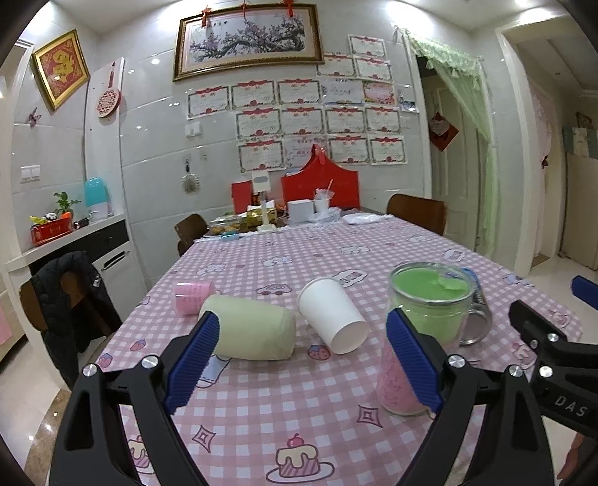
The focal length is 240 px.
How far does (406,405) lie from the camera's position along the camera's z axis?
0.157 meters

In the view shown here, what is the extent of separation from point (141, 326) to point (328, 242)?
0.553 metres

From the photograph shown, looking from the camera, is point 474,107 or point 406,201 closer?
point 406,201

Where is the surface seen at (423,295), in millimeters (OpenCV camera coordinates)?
(82, 34, 138)

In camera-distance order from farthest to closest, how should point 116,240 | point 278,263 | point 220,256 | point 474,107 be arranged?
point 474,107, point 116,240, point 220,256, point 278,263

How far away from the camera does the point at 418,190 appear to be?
152.5 cm

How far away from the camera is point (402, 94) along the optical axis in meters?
1.313

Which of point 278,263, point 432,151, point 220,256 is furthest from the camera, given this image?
point 432,151

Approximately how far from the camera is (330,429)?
0.542ft

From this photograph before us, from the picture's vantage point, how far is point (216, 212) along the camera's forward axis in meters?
1.385

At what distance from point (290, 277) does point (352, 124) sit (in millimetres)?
1236

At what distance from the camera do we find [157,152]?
1221 mm

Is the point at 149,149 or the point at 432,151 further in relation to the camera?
the point at 432,151

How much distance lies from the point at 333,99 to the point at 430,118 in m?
1.415

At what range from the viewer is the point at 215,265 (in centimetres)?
61.2

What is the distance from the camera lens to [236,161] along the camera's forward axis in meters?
1.319

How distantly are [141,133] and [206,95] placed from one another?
0.495 m

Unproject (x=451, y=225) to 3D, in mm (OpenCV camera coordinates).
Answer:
(1614, -200, 2116)

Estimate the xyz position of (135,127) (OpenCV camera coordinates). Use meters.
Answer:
(-1.078, -0.769, 1.139)

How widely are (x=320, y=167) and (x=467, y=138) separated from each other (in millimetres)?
1726

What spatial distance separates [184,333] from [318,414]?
247 mm

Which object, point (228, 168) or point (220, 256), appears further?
point (228, 168)

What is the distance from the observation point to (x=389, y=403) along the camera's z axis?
0.170m
